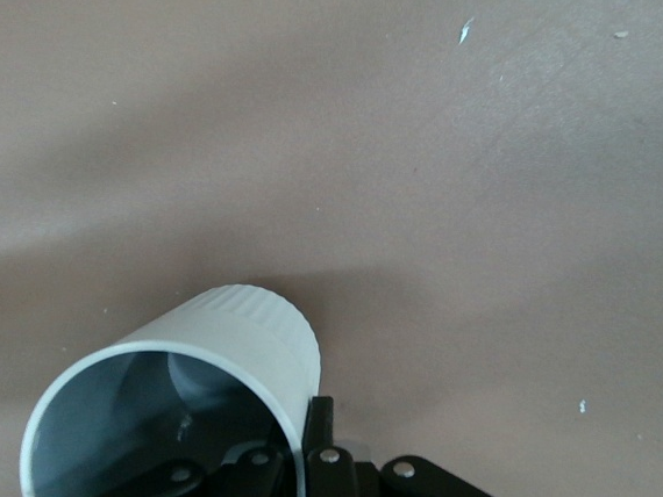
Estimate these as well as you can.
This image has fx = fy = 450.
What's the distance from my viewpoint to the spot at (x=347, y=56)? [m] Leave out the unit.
0.202

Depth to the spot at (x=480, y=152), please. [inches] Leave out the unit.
7.9

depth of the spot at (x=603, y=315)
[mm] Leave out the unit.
203

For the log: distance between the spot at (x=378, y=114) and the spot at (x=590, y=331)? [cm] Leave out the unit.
13.9

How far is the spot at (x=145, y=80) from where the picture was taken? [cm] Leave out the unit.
21.3

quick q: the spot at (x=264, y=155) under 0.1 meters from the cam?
No

